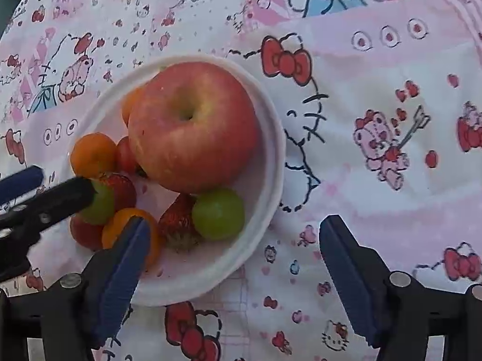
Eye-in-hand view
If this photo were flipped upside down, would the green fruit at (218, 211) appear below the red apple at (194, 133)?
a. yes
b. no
b.
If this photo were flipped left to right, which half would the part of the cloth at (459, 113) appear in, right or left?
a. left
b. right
a.
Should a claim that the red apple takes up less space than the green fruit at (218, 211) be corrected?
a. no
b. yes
b.
